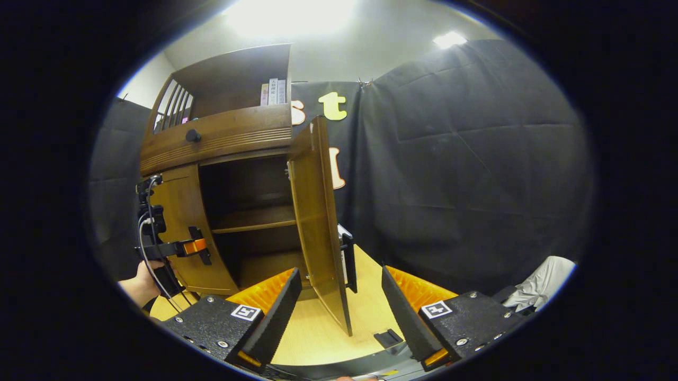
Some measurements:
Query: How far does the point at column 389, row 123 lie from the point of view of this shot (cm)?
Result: It's roughly 97.6 centimetres from the lens.
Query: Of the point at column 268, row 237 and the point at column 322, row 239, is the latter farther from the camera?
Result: no
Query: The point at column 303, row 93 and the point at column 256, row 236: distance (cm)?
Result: 122.2 centimetres or so.
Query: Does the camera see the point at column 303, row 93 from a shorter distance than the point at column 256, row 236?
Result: no
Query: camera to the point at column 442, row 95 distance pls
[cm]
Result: It's roughly 60.6 centimetres from the lens.
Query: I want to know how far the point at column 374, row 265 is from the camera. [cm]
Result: I'd say 78.2 centimetres.
